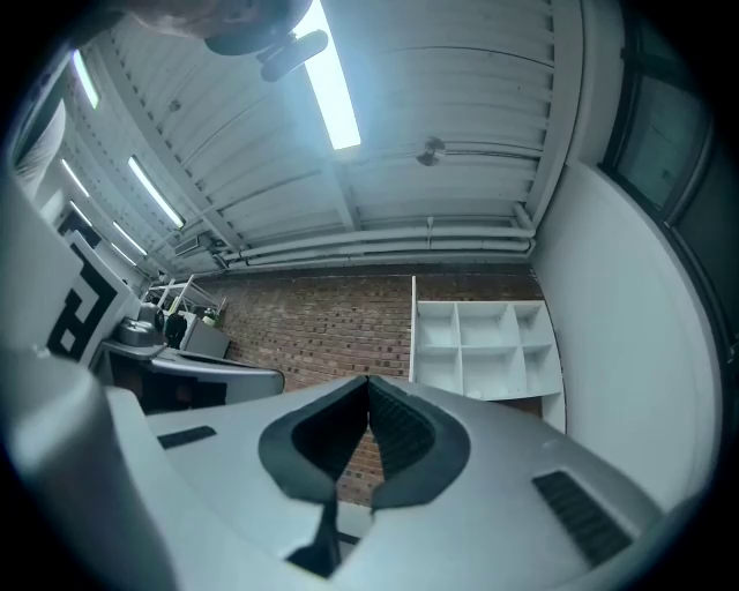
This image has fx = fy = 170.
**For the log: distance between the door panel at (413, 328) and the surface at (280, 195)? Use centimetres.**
Somewhere around 188.9 centimetres.

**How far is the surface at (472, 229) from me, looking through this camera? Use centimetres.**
Looks like 124.9 centimetres.

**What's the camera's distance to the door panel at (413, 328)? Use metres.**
Close to 0.818 metres.

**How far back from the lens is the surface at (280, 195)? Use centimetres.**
Around 162.8 centimetres.

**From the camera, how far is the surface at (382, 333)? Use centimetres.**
144.6 centimetres or so.

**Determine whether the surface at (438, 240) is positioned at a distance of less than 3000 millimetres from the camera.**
Yes

